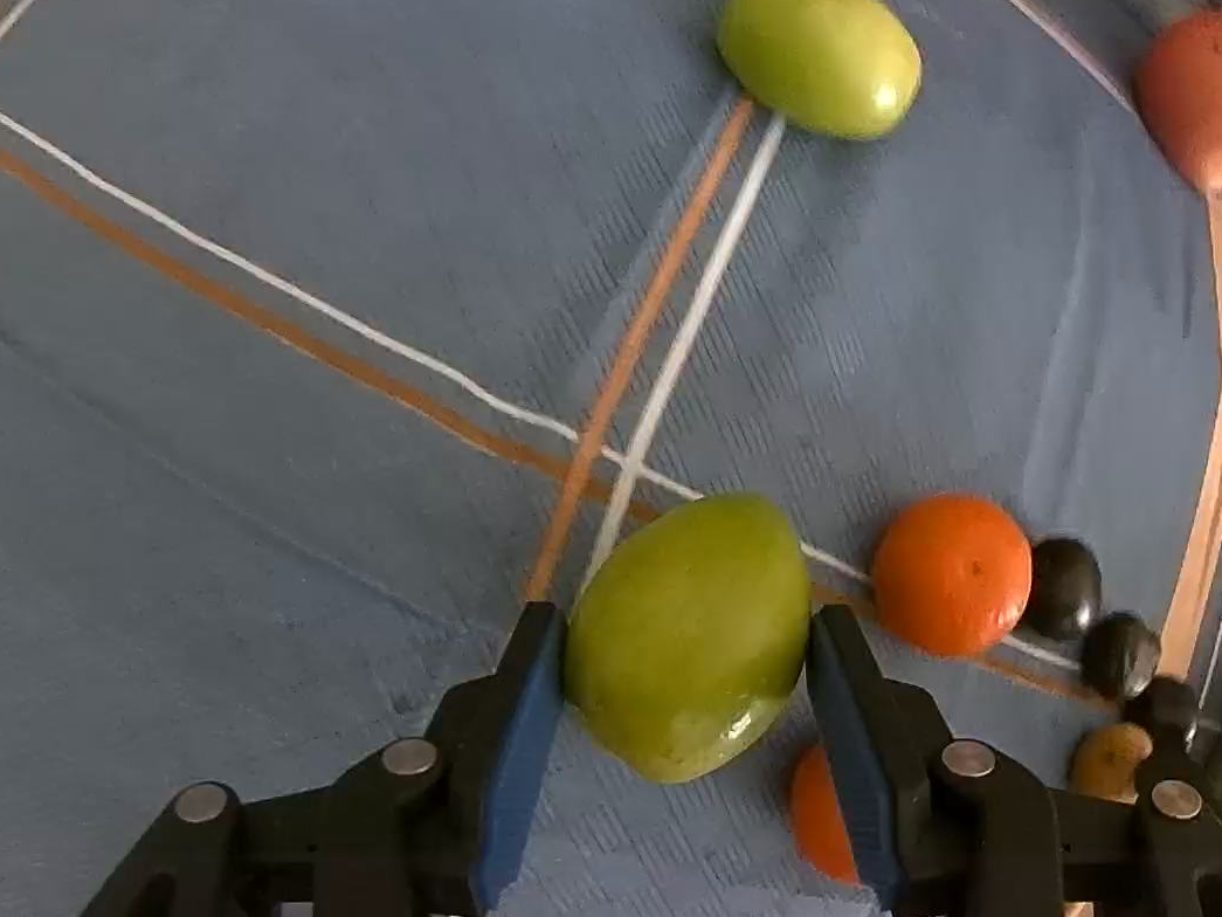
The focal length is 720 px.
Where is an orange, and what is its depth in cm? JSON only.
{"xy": [955, 556], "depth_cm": 13.8}
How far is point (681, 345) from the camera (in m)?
0.150
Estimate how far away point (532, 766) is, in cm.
8.7
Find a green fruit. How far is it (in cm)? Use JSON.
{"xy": [689, 634], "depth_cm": 10.0}
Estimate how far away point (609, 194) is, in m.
0.149
